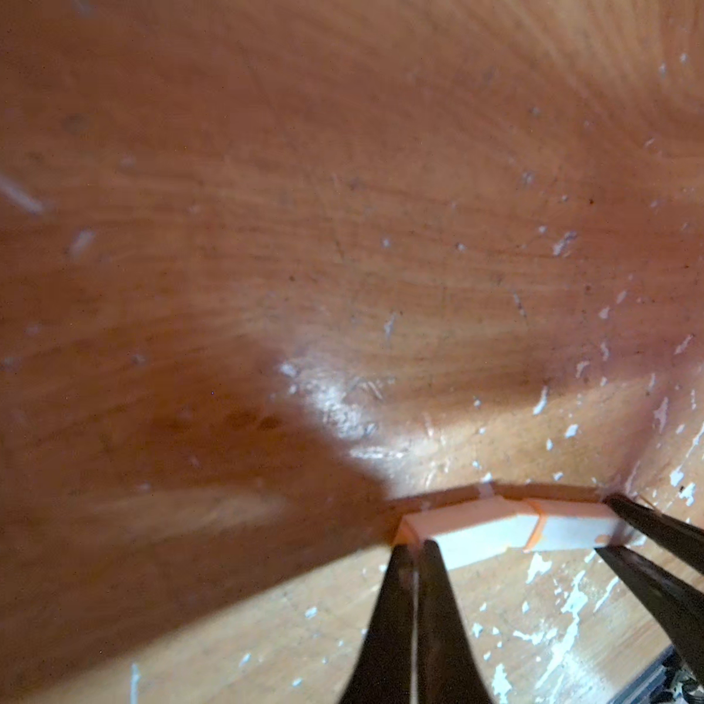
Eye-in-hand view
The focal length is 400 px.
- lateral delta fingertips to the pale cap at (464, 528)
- 0.6in to the right
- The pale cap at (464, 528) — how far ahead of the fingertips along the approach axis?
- ~0.5in
